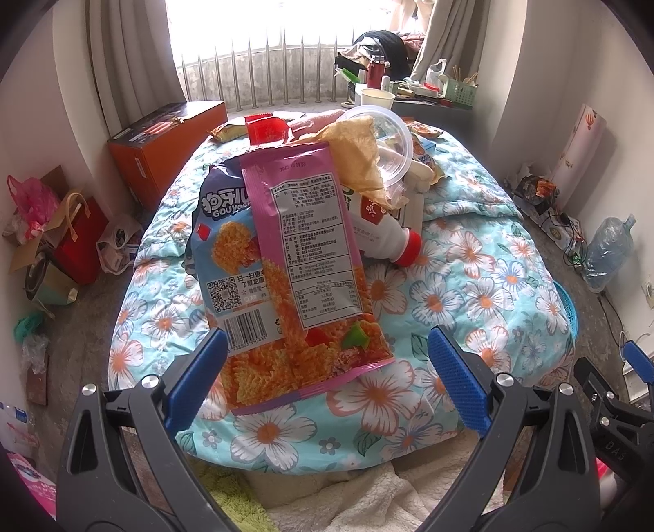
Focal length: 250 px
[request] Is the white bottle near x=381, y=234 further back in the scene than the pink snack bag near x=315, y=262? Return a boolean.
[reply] True
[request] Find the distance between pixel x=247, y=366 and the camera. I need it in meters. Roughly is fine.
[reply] 0.18m.
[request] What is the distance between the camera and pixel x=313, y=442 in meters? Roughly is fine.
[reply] 0.17m.
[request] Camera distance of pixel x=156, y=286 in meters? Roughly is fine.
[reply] 0.25m.
